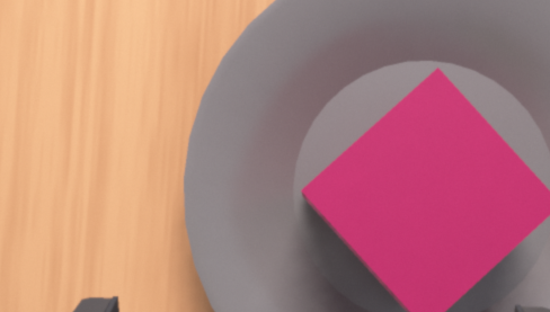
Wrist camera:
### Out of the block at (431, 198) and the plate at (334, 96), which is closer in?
The block is closest.

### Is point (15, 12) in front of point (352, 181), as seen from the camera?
no

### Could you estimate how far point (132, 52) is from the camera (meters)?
About 0.29 metres from the camera.

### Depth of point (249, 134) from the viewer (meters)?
0.28 metres, roughly.

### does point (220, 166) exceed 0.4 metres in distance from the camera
no

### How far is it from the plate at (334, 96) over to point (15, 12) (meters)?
Looks like 0.12 metres.

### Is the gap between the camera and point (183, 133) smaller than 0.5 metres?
yes

